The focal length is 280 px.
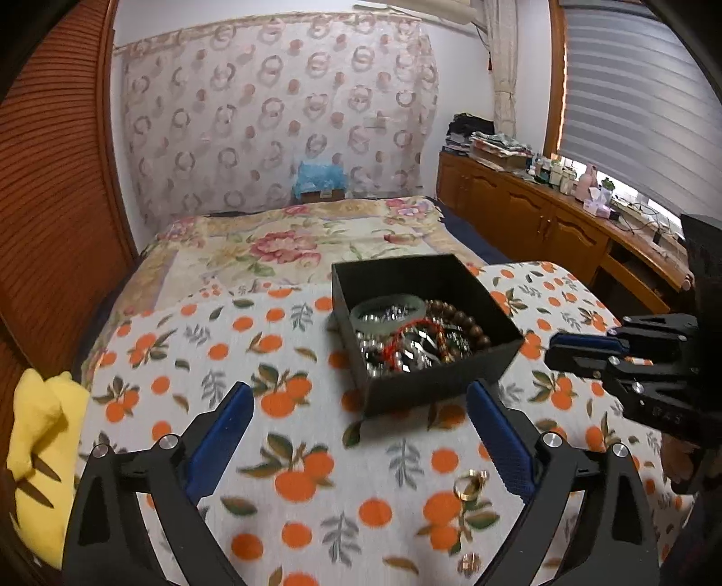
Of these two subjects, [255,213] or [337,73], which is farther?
[337,73]

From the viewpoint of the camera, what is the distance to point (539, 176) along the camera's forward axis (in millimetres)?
1369

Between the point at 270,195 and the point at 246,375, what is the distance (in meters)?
1.928

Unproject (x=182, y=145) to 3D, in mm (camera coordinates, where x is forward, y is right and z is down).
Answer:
(1373, -1218, -1106)

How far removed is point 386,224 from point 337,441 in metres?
1.122

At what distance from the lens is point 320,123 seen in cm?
162.7

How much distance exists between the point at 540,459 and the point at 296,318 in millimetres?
246

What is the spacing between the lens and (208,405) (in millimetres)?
192

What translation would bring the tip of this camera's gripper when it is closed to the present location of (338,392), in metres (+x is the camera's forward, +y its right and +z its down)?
(0.082, -0.017, 0.033)

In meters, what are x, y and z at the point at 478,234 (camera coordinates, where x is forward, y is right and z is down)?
(1.177, 0.546, -0.338)

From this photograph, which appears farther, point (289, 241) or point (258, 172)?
point (258, 172)

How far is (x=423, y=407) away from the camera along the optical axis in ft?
0.672

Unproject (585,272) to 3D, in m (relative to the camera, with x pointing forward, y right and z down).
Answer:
(1.015, 1.094, -0.165)

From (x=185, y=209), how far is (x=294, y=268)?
4.769 feet

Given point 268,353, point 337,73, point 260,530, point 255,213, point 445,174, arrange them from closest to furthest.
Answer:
point 260,530 < point 268,353 < point 255,213 < point 337,73 < point 445,174

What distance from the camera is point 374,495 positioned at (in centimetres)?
15.1

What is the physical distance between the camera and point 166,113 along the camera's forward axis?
3.841 feet

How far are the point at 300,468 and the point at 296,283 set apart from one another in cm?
69.2

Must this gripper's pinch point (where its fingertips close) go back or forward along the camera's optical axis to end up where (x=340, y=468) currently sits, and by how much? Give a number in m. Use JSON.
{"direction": "forward", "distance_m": 0.035}

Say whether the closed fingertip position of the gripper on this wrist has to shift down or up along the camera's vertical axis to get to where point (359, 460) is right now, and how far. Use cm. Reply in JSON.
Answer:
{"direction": "down", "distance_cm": 7.1}

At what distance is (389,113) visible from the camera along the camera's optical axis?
1.652 metres

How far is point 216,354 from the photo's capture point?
233 millimetres

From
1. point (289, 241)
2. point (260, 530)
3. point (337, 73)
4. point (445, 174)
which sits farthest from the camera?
point (445, 174)

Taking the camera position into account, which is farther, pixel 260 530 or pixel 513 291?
pixel 513 291

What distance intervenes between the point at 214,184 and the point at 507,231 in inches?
78.70

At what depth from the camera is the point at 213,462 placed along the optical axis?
71 millimetres

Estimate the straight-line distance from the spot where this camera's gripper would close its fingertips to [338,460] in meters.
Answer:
0.083
